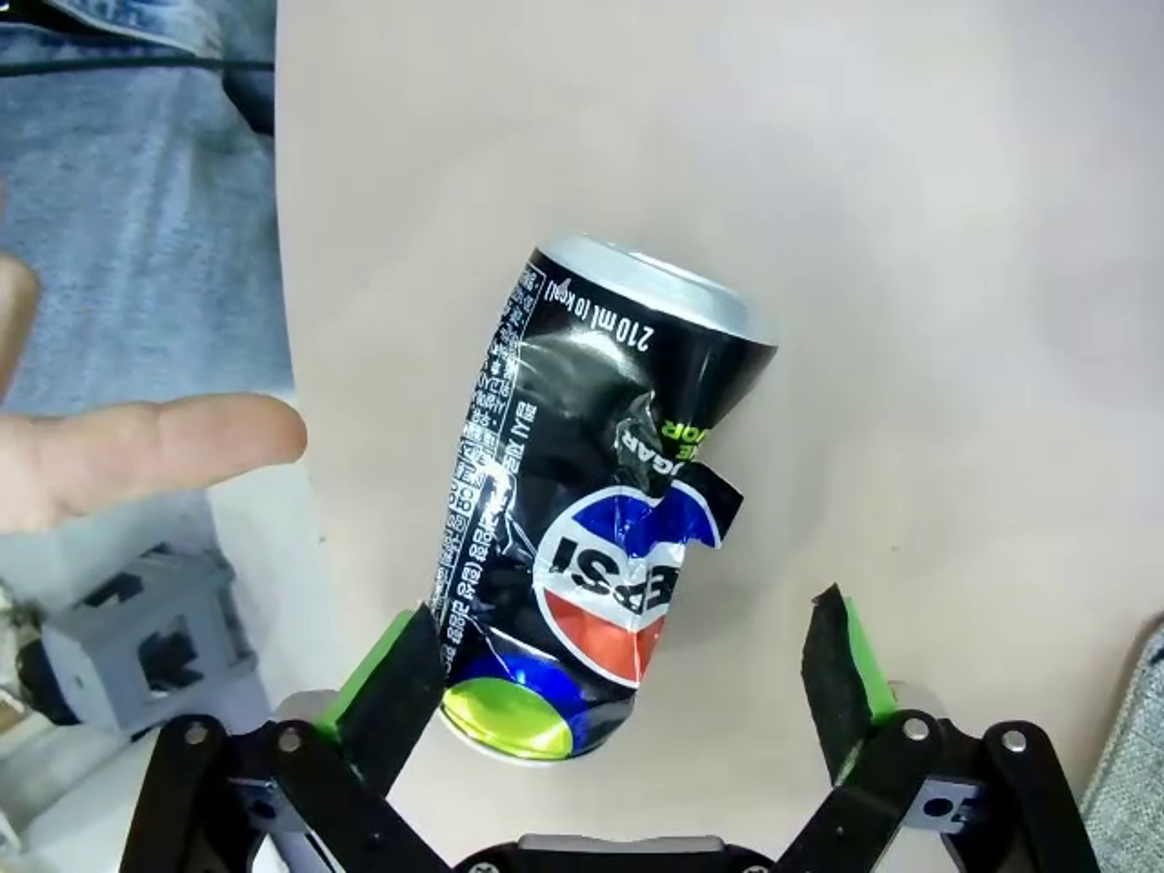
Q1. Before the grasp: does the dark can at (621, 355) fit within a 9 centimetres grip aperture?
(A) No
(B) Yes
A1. (B) Yes

